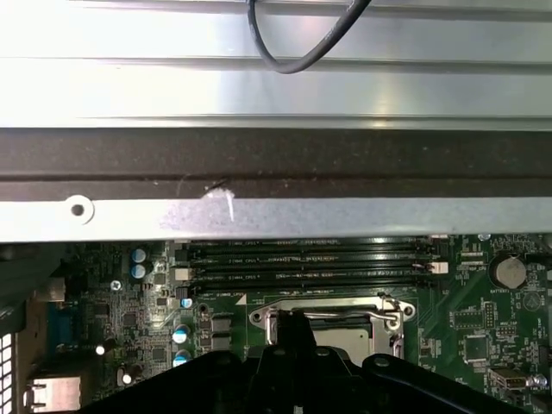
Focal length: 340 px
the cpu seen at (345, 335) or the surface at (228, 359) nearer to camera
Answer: The surface at (228, 359)
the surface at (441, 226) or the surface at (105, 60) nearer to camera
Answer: The surface at (441, 226)
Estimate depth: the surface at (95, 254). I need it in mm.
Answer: Approx. 203 mm
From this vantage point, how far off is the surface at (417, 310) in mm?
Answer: Approx. 216 mm
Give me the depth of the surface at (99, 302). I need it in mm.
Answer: Approx. 202 mm
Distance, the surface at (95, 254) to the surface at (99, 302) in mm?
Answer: Approx. 29 mm
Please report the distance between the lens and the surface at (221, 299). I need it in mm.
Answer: Approx. 207 mm
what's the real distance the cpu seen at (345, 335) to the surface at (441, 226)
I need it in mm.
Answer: Approx. 159 mm
